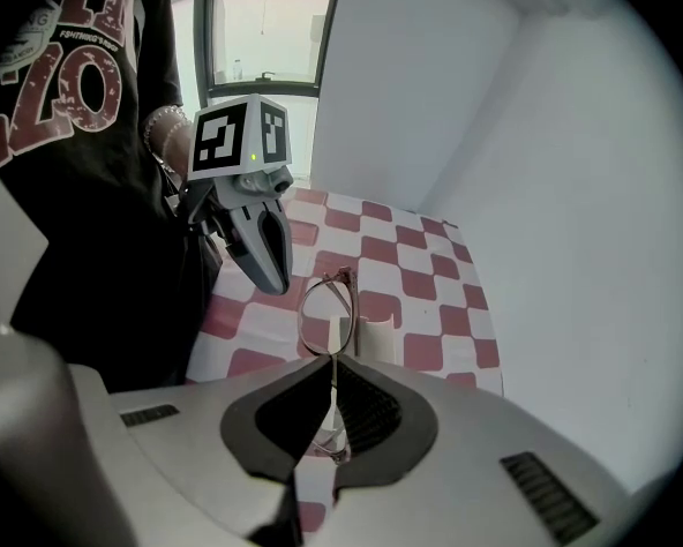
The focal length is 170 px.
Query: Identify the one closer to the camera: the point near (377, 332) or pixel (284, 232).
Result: pixel (284, 232)
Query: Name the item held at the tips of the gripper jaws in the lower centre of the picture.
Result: It is a pair of glasses.
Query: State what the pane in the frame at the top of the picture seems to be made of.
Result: Clear glass
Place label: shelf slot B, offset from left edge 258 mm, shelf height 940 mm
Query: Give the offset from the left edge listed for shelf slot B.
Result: The offset from the left edge is 258 mm.
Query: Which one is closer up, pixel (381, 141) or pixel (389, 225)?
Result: pixel (389, 225)
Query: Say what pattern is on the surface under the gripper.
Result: The gripper is above a surface with a red and white checkered pattern.
